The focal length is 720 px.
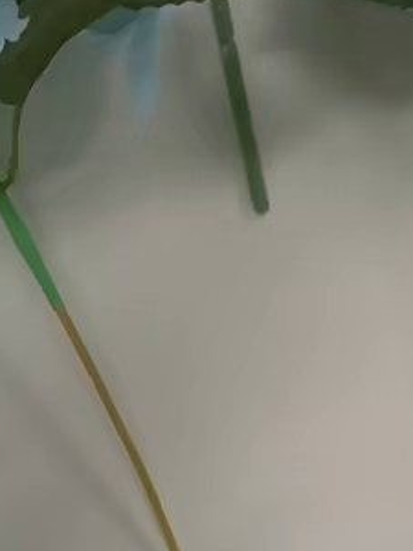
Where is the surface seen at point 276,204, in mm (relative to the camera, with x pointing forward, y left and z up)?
(283, -28, 28)

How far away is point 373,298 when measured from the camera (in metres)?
0.322

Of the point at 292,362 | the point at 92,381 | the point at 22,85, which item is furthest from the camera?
the point at 292,362

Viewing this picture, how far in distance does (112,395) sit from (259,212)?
0.089 metres

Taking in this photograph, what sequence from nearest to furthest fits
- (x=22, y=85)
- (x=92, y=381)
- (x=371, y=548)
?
1. (x=22, y=85)
2. (x=92, y=381)
3. (x=371, y=548)

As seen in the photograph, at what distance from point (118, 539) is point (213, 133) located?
0.149m

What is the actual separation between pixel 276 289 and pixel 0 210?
11.5cm

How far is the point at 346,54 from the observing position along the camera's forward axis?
0.297 metres

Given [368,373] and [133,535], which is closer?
[133,535]

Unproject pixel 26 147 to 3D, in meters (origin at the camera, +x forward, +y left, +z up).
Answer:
(0.222, 0.054, 0.039)

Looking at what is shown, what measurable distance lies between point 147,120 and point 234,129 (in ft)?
0.121

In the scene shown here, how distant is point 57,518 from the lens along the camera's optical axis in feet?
0.791

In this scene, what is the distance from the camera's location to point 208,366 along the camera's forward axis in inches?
10.69

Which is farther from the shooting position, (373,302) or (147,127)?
(373,302)

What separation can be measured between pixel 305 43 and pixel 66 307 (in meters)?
0.141

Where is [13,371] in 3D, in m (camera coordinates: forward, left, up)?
(0.227, 0.060, -0.030)

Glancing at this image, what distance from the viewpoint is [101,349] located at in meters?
0.244

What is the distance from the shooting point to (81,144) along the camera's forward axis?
0.232 meters

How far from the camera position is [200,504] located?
276 mm

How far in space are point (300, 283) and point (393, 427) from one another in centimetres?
9.8

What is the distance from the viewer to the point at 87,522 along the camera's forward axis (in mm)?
248

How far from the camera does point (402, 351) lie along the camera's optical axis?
0.338m

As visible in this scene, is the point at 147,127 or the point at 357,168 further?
the point at 357,168
